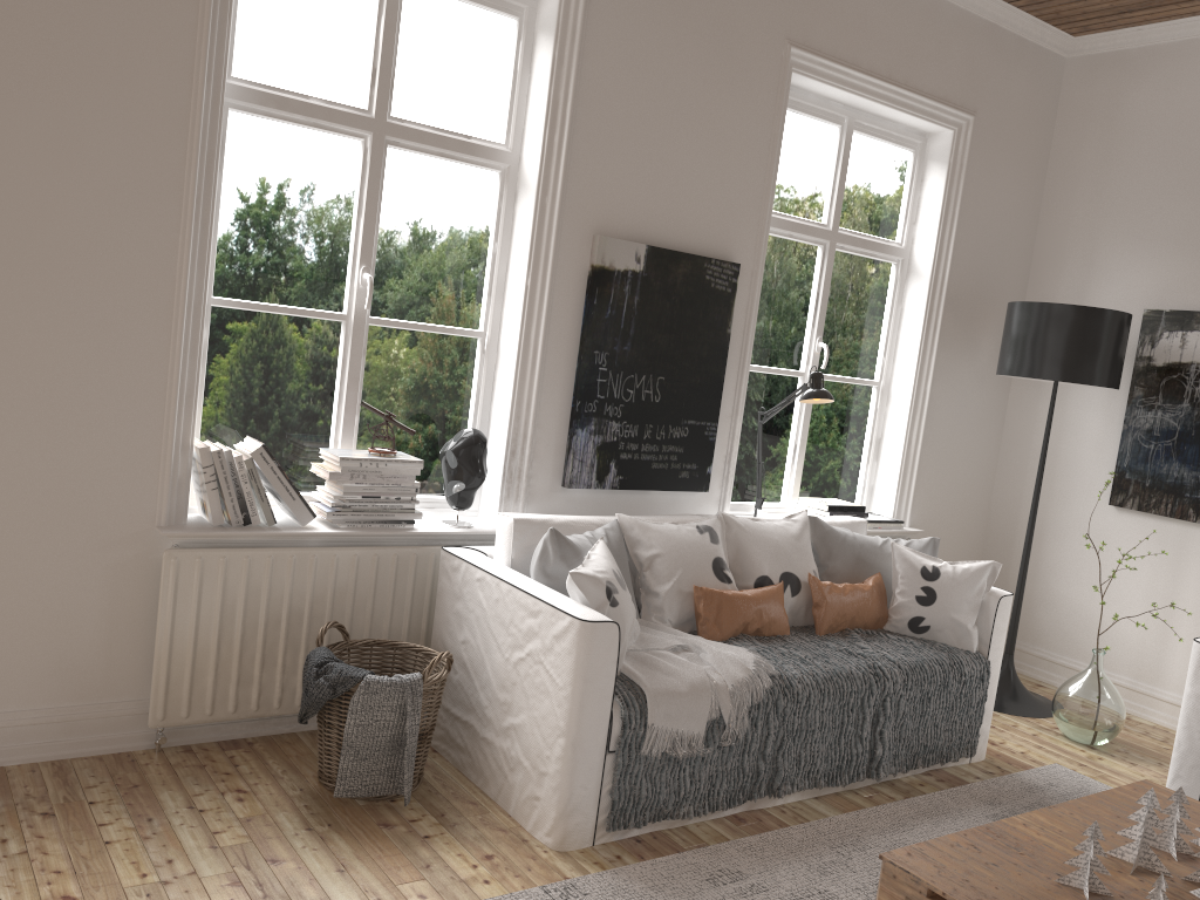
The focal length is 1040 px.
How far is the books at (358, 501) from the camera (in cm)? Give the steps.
Opposite edges: (313, 496), (415, 507)
Physical size: about 33.9 cm
Apparent size = sqrt((415 - 313)^2 + (507 - 496)^2) = 103 px
Distance from the camera = focal length * physical size / apparent size = 1040 * 33.9 / 103 = 342.3 cm
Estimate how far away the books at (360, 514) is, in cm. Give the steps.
Opposite edges: (314, 511), (421, 514)
Physical size: about 35.1 cm
Apparent size = sqrt((421 - 314)^2 + (514 - 511)^2) = 107 px
Distance from the camera = focal length * physical size / apparent size = 1040 * 35.1 / 107 = 341.2 cm
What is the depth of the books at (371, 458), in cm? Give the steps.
Opposite edges: (320, 456), (422, 460)
Physical size: about 33.4 cm
Apparent size = sqrt((422 - 320)^2 + (460 - 456)^2) = 102 px
Distance from the camera = focal length * physical size / apparent size = 1040 * 33.4 / 102 = 340.5 cm
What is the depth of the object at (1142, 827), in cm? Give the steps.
Opposite edges: (1150, 788), (1165, 876)
Physical size: about 20.9 cm
Apparent size = sqrt((1165 - 1150)^2 + (876 - 788)^2) = 89 px
Distance from the camera = focal length * physical size / apparent size = 1040 * 20.9 / 89 = 244.2 cm
